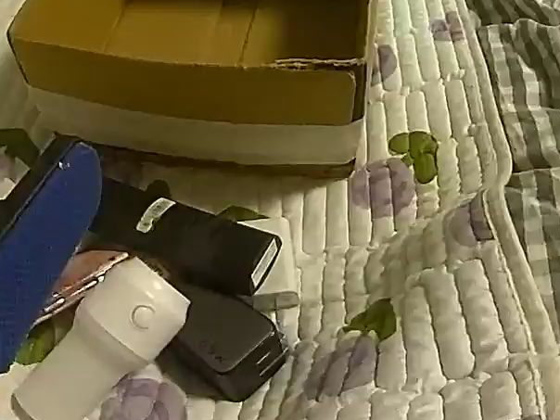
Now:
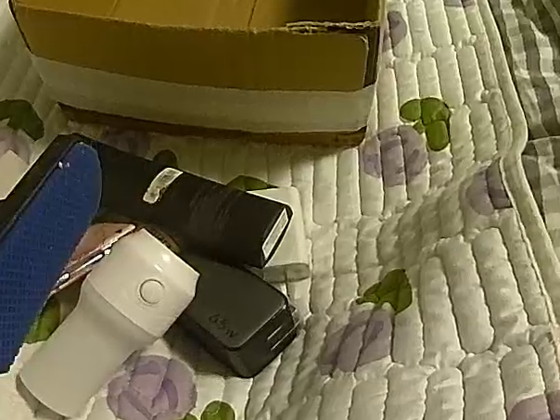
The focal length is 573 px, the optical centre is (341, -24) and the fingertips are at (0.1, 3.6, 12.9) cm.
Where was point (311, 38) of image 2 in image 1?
[300, 74]
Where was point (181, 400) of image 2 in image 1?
out of view
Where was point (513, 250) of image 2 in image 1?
[494, 281]
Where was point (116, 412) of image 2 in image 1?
out of view
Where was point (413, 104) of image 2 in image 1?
[401, 137]
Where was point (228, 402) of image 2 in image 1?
out of view
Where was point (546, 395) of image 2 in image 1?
out of view
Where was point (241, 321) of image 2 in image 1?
[230, 347]
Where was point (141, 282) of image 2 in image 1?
[133, 308]
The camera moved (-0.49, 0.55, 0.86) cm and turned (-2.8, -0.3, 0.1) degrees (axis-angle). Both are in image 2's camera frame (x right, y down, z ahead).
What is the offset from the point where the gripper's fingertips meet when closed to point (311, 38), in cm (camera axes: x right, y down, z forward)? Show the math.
In image 1: (300, 74)
Lens distortion: small
Without the rotation = (300, 74) rotated by (2.8, 0.3, -0.1) degrees = (303, 45)
Disparity in x = 303 - 311 = -8 px, too small to triangulate
Estimated depth ≈ 29.2 cm
Right of the camera = (x - centre x) * depth / focal length = (311 - 341) * 29.2 / 573 = -1.5 cm
Down from the camera = (y - centre y) * depth / focal length = (38 - (-24)) * 29.2 / 573 = 3.2 cm
From the fingertips = (right, down, depth) - fingertips = (-1.5, 3.2, 29.2) - (0.1, 3.6, 12.9) = (-1.6, -0.4, 16.3) cm
Would closing now pinch that exact spot? no
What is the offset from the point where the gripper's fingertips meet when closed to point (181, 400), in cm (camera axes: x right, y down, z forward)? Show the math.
In image 1: out of view, so can't triangulate
Estimated depth ≈ 20.6 cm
Right of the camera ≈ -7.5 cm
Down from the camera ≈ 19.9 cm
From the fingertips = (right, down, depth) - fingertips = (-7.5, 19.9, 20.6) - (0.1, 3.6, 12.9) = (-7.6, 16.3, 7.7) cm
Would closing now pinch that exact spot? no
